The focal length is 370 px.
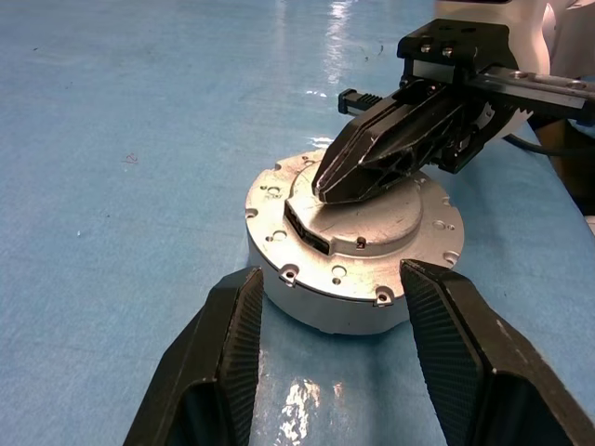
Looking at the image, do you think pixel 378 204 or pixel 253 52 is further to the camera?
pixel 253 52

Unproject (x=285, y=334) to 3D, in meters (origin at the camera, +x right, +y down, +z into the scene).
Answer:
(-0.006, 0.043, 0.149)

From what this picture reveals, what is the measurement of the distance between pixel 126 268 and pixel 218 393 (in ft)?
0.402

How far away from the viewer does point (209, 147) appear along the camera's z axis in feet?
0.780

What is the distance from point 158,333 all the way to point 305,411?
0.211ft

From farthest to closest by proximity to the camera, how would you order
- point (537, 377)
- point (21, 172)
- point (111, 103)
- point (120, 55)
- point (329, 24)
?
1. point (329, 24)
2. point (120, 55)
3. point (111, 103)
4. point (21, 172)
5. point (537, 377)

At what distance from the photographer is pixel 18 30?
1.133 ft

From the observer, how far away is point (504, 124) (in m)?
0.156

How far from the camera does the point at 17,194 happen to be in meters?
0.195

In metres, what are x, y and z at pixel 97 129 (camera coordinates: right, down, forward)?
(-0.138, -0.069, 0.244)

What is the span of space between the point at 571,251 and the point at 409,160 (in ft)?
0.405

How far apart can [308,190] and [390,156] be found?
0.036 meters

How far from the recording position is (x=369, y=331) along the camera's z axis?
0.138m

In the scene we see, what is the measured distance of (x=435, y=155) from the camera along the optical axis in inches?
5.82

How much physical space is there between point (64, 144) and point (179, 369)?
22.4 cm

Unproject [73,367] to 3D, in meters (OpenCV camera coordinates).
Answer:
(-0.084, 0.051, 0.134)

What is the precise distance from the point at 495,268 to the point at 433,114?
0.087m

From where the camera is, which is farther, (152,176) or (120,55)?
(120,55)

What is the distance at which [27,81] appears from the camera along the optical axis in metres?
0.290

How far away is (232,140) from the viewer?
245 millimetres

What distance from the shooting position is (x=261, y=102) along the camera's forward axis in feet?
0.937

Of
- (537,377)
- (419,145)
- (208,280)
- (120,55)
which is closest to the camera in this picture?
(537,377)
